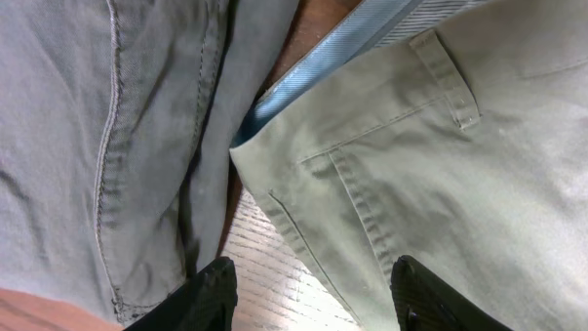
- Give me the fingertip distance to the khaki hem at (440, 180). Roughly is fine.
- Measured from the fingertips, the khaki hem at (440, 180) is 10cm away.
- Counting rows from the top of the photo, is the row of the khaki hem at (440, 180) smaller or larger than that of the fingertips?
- The row number is smaller for the khaki hem at (440, 180).
